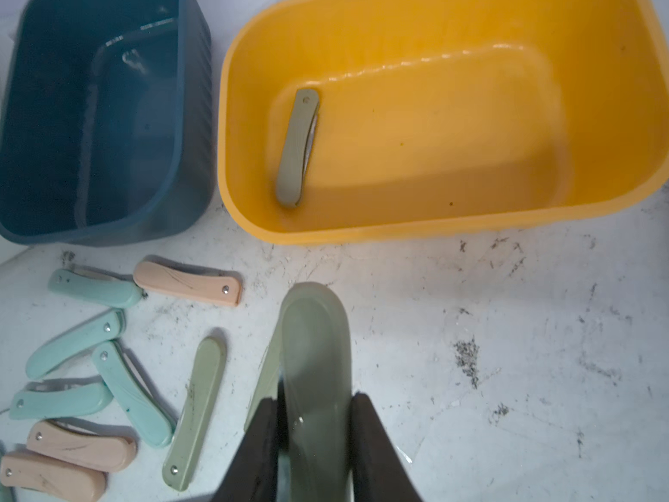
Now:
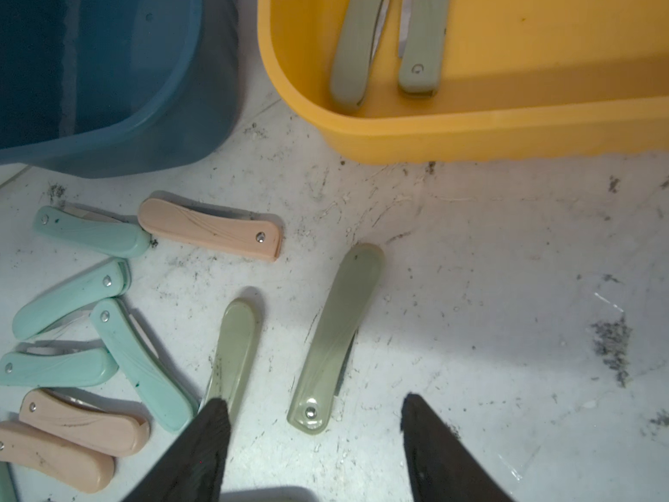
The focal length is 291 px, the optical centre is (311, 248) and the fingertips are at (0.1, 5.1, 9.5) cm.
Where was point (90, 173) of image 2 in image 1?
[97, 244]
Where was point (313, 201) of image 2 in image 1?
[265, 260]
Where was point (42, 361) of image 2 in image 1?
[49, 395]
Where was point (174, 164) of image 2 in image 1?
[163, 235]
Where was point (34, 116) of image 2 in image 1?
[56, 202]
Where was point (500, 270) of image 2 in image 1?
[393, 308]
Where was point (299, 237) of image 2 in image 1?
[255, 288]
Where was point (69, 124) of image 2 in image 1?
[82, 205]
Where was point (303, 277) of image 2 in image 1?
[257, 318]
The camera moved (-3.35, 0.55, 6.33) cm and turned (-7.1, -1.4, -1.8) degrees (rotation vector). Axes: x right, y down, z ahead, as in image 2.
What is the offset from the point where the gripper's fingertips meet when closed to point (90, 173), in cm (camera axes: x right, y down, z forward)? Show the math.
Same point in image 1: (97, 244)
Lens distortion: small, but non-square pixels can throw off triangulation
Estimated depth ≈ 18.7 cm
Right of the camera ≈ -14.3 cm
Down from the camera ≈ -4.5 cm
Offset = (right, down, depth) - fingertips = (-14.3, -4.5, 18.7) - (0.1, 5.1, 9.5) = (-14.4, -9.6, 9.2) cm
Is that point where the fingertips would close? no
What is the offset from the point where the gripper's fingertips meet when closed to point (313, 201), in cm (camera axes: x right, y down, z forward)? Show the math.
Same point in image 1: (265, 260)
Lens distortion: small
With the camera's turn undone = (265, 260) rotated by (7.1, 1.4, 1.8) degrees = (272, 223)
Shift in x = 272 - 313 = -41 px
Pixels from centre = 272 - 311 = -39 px
Depth = (focal length · move right - pixels from centre · move ahead) / shift = (291 · (-3.35) - (-39) · 6.33) / (-41) = (-974.85 - (-246.87)) / (-41) = -727.98 / (-41) = 17.8 cm
Right of the camera ≈ 0.1 cm
Down from the camera ≈ -2.7 cm
Offset = (right, down, depth) - fingertips = (0.1, -2.7, 17.8) - (0.1, 5.1, 9.5) = (0.0, -7.8, 8.3) cm
Is that point where the fingertips would close? no
